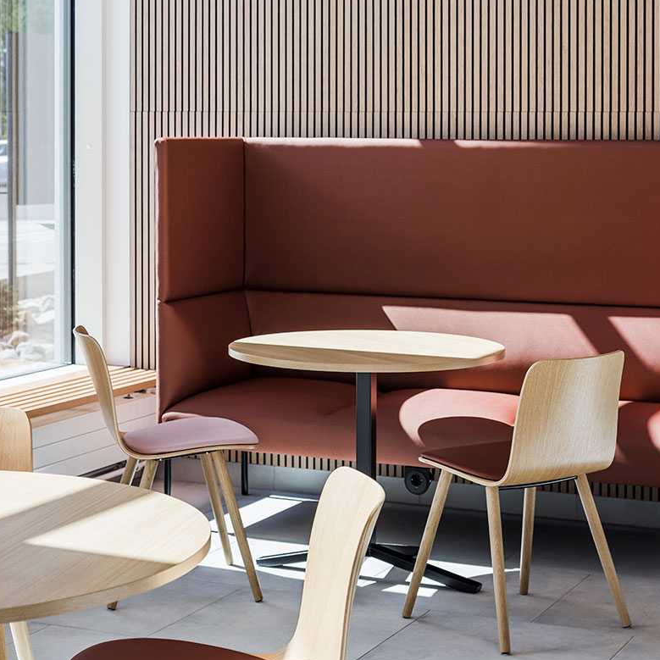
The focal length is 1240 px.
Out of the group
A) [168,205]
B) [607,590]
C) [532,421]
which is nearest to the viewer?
[532,421]

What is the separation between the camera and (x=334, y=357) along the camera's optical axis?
422cm

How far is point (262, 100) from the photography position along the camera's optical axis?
6.09m

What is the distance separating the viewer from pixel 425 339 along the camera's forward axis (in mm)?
4723

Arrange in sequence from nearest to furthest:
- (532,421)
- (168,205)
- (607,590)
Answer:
(532,421) < (607,590) < (168,205)

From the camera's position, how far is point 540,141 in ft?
17.6

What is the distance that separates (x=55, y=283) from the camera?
6325 mm

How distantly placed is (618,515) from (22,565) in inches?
154

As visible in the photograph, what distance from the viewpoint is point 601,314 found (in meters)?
5.30

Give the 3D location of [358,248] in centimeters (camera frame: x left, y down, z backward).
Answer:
(-13, -38, -577)

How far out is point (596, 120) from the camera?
545 centimetres

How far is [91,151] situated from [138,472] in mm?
1750

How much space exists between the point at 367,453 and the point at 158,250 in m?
1.44

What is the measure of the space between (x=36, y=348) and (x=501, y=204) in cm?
241

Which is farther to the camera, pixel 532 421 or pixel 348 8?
pixel 348 8

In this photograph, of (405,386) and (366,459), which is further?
(405,386)

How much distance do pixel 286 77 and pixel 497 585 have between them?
10.2 ft

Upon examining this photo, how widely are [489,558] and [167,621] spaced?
139 cm

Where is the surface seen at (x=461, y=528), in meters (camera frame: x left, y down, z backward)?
(-0.57, 0.86, -5.36)

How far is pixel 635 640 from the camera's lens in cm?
394

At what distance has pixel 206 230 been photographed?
562cm

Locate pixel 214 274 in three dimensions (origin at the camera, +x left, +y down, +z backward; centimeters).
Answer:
(53, -25, -572)

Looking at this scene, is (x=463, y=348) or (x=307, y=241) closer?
(x=463, y=348)
